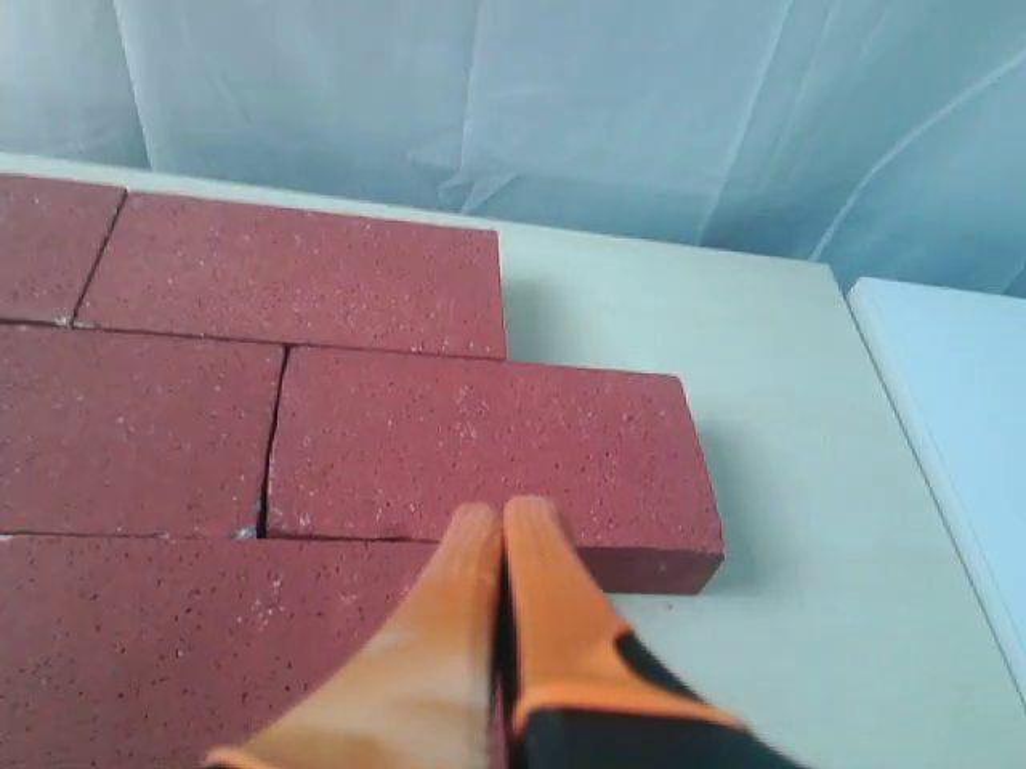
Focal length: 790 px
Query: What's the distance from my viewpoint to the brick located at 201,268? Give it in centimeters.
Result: Somewhere near 46.6cm.
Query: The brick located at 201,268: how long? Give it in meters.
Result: Best guess, 0.230m.
